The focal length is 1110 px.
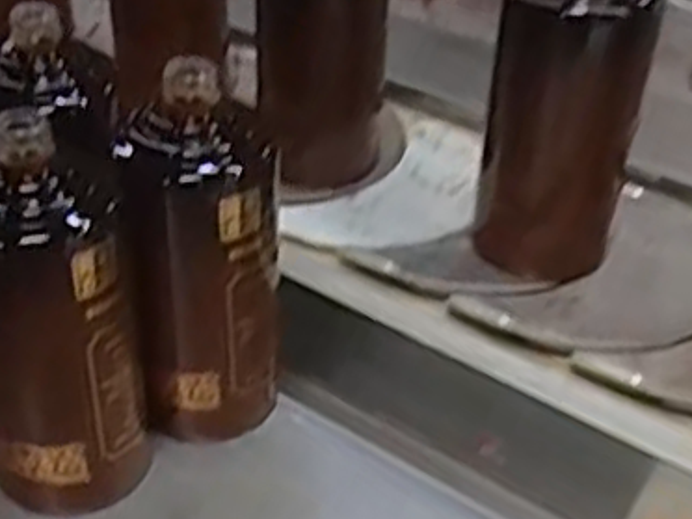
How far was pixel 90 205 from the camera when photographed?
1.514 ft

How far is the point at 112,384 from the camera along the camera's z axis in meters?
0.497

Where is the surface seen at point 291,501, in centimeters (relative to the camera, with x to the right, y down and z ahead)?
(-2.7, 12.0, 54.2)

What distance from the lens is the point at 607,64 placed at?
1.950 feet

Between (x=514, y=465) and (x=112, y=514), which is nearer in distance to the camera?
(x=112, y=514)

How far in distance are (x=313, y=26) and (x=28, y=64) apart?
0.643 feet

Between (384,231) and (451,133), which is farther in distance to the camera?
(451,133)

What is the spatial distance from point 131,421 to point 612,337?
26.2 cm

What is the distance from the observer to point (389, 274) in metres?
0.643

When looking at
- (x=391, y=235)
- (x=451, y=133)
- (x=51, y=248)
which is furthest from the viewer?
(x=451, y=133)

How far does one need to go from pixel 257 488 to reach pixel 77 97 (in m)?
0.218

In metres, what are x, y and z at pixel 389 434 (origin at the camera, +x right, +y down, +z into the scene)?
(0.024, 0.097, 0.613)

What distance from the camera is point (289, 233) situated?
668mm

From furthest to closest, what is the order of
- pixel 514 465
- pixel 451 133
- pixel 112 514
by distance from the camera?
pixel 451 133
pixel 514 465
pixel 112 514

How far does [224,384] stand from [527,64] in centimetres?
23.1

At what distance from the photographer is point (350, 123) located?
71.8 centimetres

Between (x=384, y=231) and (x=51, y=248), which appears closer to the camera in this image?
(x=51, y=248)

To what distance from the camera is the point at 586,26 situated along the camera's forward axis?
23.08 inches

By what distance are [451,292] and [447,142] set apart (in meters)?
0.172

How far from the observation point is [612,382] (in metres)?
0.570

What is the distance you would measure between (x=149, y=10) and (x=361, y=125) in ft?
0.551

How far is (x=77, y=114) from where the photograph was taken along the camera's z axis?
55.9cm

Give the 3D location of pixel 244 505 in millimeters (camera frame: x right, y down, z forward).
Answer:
(-50, 122, 540)
